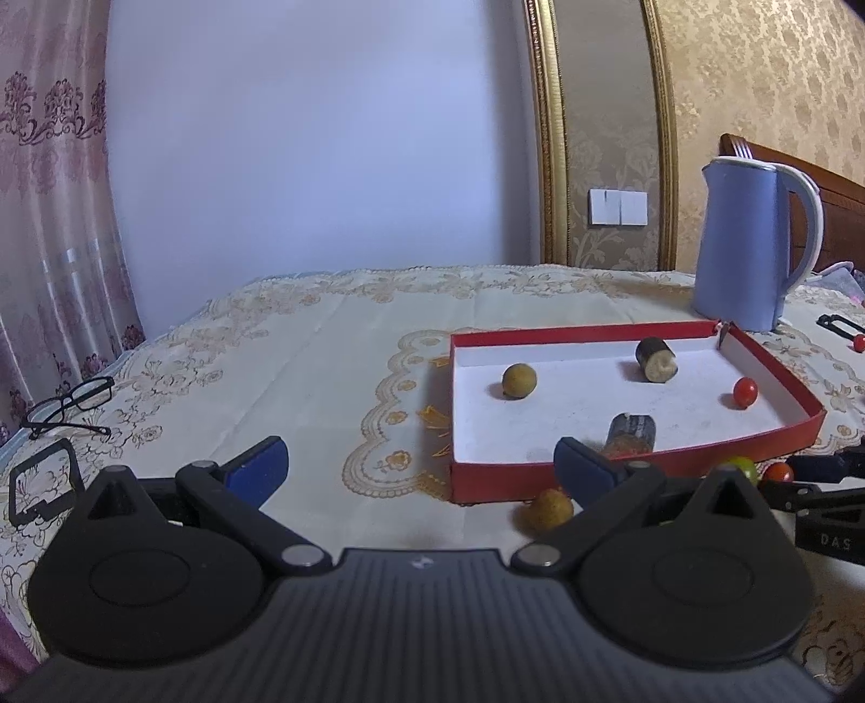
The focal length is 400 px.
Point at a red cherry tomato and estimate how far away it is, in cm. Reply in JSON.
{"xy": [746, 389], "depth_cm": 27.2}
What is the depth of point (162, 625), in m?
0.04
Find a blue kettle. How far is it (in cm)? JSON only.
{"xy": [743, 282], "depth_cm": 41.2}
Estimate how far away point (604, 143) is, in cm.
86.1
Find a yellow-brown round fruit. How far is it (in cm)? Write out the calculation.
Position in the image: (518, 379)
Opposite edges: (519, 363), (519, 398)
Size in pixels = 398 - 363 = 35 px
Actual size ≈ 3.0 cm
Distance from the camera = focal length * actual size / size in pixels = 400 * 3.0 / 35 = 34.3 cm
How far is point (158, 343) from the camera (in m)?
0.54
